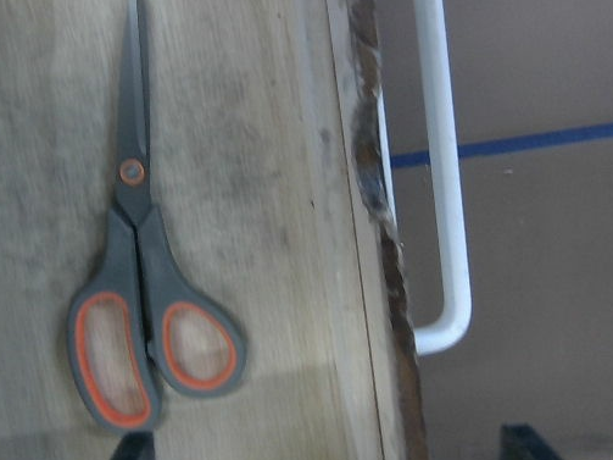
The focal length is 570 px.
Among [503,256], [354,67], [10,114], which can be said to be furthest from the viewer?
[503,256]

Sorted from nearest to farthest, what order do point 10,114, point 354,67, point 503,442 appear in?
point 503,442 → point 354,67 → point 10,114

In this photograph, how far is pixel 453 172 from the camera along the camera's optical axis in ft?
0.768

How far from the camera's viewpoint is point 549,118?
38.6cm

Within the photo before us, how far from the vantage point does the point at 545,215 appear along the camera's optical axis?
392 mm

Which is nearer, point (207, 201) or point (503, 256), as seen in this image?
point (207, 201)

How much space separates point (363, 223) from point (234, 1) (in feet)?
0.393

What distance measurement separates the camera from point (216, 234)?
10.23 inches

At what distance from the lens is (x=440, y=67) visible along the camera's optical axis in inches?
8.98

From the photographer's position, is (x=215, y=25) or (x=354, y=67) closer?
(x=354, y=67)

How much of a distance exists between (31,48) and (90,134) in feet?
0.145

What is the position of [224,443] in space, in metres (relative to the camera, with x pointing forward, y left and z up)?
(0.269, 0.039, -0.102)

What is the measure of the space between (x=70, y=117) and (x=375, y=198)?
140mm

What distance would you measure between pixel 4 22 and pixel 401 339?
212 mm

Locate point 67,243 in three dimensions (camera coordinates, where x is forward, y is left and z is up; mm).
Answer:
(250, 108, -6)

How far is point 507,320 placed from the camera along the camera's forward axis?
1.308 ft

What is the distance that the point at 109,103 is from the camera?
0.812 ft

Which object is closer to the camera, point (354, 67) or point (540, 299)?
point (354, 67)

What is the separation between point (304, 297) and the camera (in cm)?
26.8

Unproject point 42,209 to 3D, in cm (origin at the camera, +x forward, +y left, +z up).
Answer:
(24.7, 11.8, 0.9)

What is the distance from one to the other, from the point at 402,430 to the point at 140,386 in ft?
0.395

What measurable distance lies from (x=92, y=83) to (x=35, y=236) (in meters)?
0.072

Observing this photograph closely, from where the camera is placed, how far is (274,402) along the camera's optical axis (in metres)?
0.270
